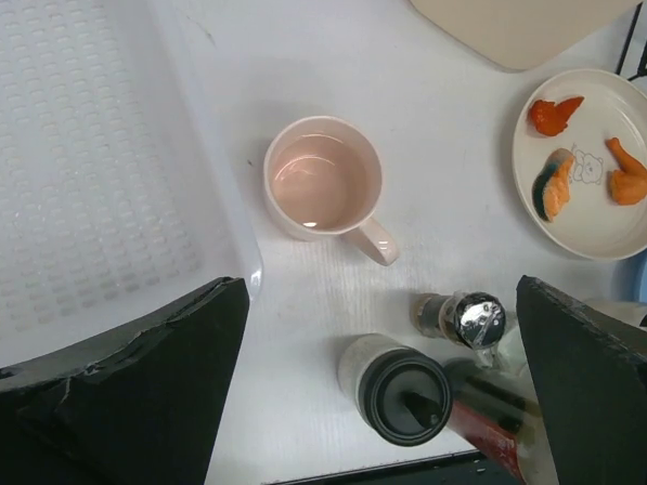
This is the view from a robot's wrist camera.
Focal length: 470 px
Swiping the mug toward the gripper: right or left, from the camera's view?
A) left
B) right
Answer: B) right
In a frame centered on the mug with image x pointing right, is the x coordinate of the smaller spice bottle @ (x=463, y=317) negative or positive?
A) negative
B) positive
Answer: B) positive
